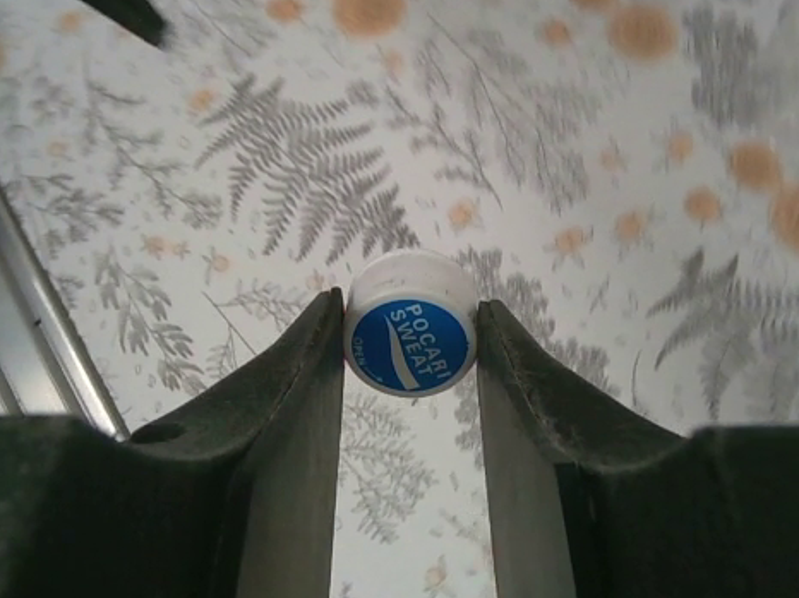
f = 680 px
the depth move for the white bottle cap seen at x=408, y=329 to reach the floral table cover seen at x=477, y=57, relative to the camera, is farther
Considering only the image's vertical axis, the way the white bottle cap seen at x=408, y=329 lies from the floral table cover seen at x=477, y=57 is down.
